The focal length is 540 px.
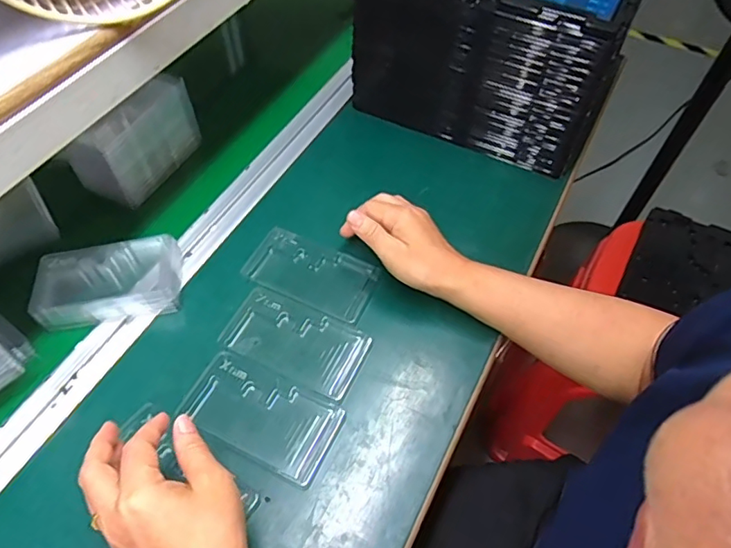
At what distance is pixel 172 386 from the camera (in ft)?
1.549

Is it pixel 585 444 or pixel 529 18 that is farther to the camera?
pixel 585 444

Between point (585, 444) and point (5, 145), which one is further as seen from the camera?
point (585, 444)

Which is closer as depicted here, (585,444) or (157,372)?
(157,372)

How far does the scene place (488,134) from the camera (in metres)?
0.633

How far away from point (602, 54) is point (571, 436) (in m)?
0.720

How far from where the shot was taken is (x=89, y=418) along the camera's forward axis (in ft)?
1.508

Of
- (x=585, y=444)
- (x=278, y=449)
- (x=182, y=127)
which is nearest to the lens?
(x=278, y=449)

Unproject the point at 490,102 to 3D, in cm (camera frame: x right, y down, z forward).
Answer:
(13.9, -18.9, 60.2)

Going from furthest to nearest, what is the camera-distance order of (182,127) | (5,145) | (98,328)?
(182,127) → (98,328) → (5,145)

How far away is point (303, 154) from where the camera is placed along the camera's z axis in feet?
2.176

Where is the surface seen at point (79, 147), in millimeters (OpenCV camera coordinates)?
(-284, -126, 539)

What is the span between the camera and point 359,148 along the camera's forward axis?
672mm

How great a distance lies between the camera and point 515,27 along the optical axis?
1.726 feet

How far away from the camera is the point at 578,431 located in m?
0.991

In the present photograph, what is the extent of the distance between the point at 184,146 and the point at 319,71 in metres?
0.511

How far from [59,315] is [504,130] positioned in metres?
0.500

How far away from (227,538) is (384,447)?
0.161m

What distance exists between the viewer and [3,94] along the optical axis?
354mm

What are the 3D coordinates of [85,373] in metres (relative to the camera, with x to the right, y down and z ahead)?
(-0.253, 0.090, 0.489)

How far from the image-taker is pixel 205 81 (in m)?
1.052

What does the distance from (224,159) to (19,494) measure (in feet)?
2.670

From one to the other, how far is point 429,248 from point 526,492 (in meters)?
0.265
